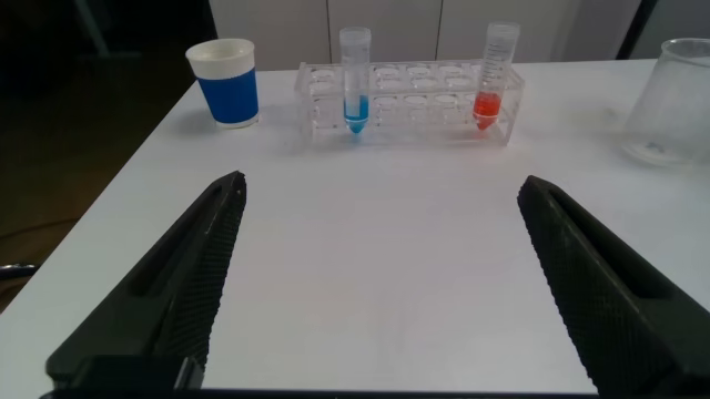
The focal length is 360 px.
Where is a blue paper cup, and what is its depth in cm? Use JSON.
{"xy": [235, 79], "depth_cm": 41.6}
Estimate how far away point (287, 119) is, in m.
0.474
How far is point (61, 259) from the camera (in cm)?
30.1
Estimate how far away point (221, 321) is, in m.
0.253
